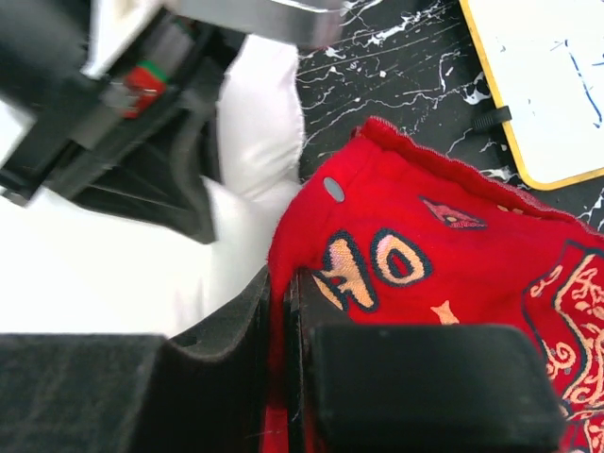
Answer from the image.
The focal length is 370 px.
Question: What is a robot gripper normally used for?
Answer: It is used for grasping and holding objects.

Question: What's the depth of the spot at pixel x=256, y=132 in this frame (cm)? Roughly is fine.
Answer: 24 cm.

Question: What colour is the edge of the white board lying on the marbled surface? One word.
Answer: Yellow

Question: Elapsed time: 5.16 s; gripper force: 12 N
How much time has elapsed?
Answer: The elapsed time is 5.16 s.

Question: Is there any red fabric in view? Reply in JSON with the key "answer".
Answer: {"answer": "yes"}

